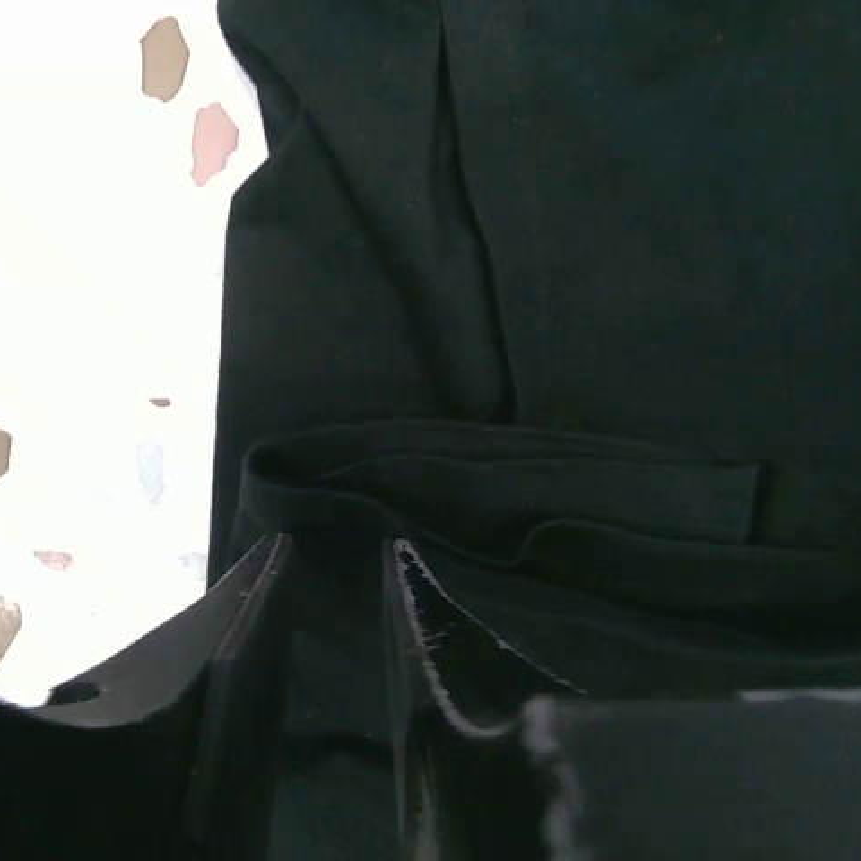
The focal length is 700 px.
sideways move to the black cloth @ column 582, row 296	Right by 6 cm.
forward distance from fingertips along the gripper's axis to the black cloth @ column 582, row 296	6 cm.
